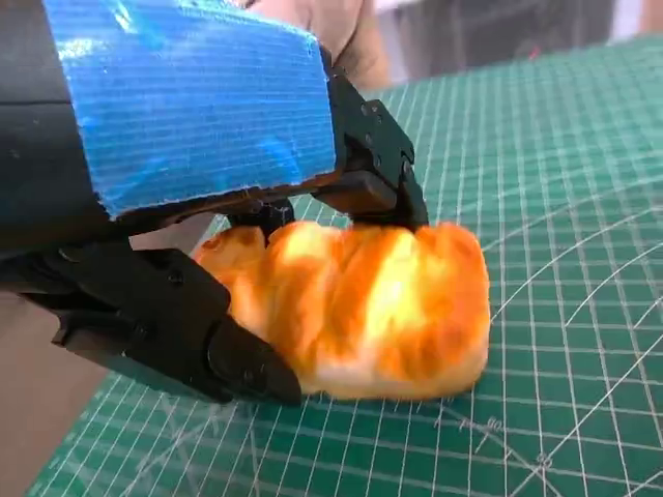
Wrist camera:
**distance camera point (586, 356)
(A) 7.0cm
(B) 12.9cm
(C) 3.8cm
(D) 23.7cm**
B

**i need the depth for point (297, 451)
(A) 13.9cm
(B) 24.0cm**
A

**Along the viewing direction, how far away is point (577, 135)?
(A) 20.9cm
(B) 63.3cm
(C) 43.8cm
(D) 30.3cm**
A

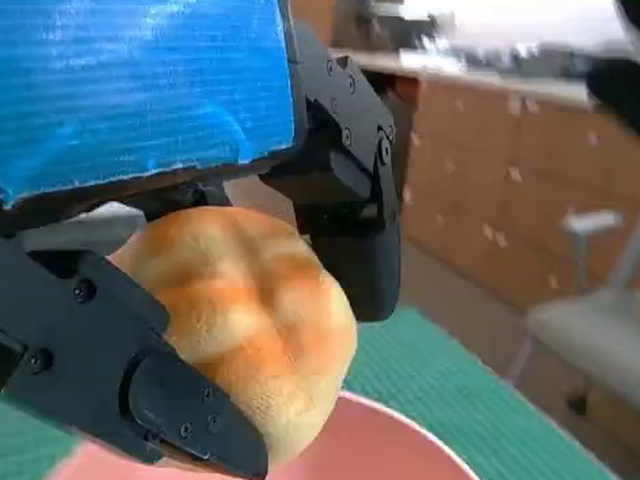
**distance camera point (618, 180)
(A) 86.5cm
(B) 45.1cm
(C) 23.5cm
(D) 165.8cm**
D

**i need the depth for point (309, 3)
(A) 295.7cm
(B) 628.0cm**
A

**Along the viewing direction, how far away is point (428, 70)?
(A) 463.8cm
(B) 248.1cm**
B

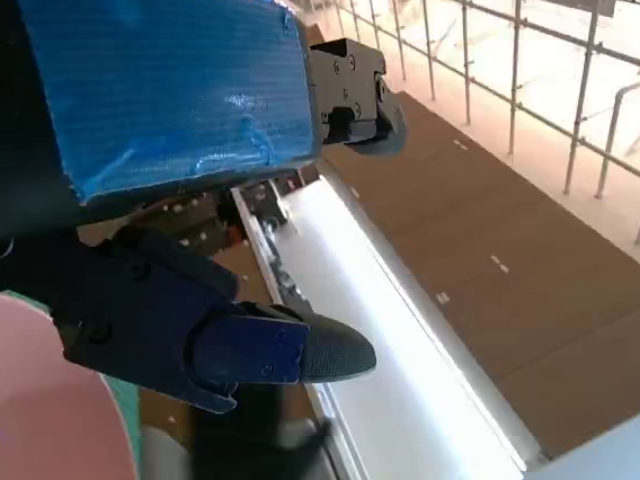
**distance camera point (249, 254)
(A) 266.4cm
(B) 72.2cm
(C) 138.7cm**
A

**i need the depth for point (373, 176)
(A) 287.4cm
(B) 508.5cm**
A

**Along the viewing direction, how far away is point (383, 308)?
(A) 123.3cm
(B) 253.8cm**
B

